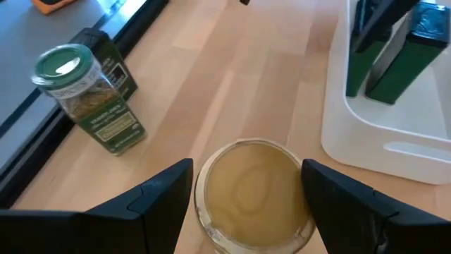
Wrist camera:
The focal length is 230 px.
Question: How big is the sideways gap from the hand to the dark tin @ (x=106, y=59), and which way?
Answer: 136 millimeters to the left

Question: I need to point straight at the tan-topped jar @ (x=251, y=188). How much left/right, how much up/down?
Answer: 1 millimeter to the right; 8 millimeters down

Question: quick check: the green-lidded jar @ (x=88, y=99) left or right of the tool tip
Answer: left

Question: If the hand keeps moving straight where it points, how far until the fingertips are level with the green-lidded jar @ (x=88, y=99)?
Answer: 77 millimeters

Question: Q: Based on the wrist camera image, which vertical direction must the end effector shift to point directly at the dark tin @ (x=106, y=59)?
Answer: up

